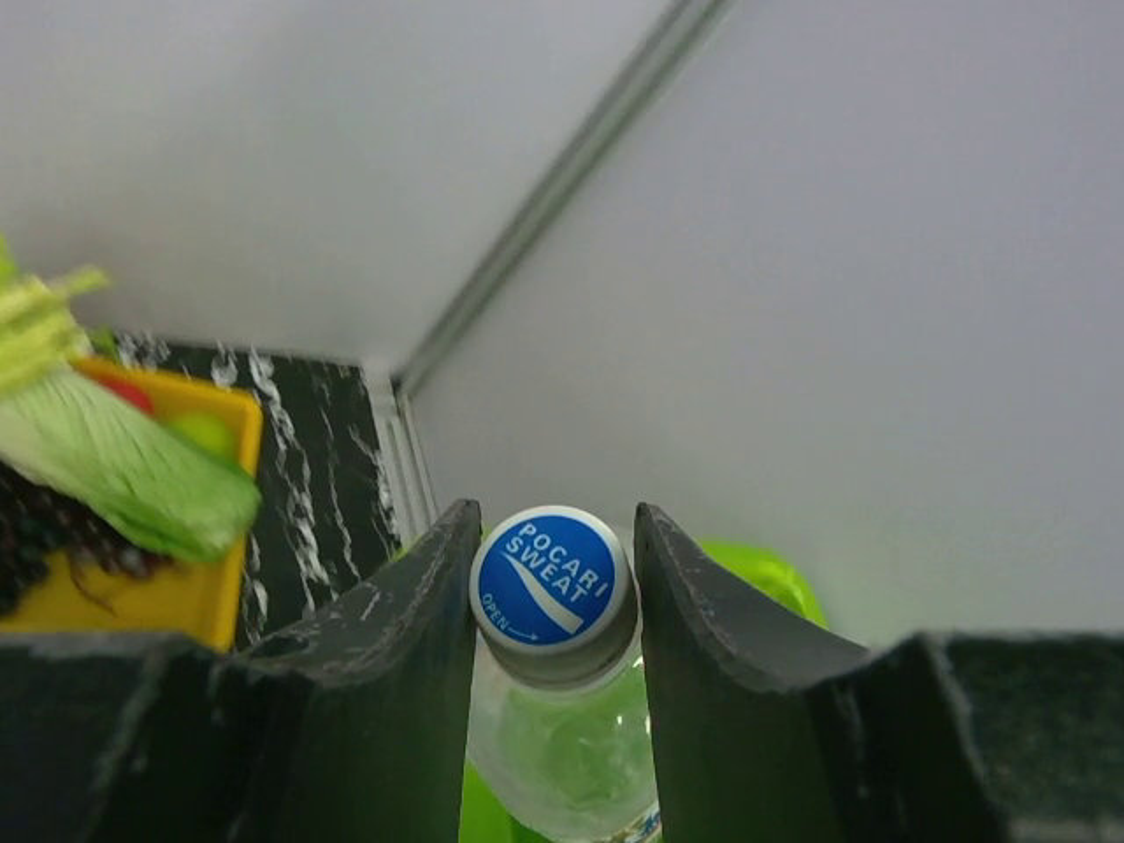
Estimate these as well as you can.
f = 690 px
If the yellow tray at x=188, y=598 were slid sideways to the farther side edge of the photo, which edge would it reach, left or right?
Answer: right
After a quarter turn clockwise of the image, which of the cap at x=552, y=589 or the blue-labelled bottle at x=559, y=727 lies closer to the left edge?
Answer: the blue-labelled bottle
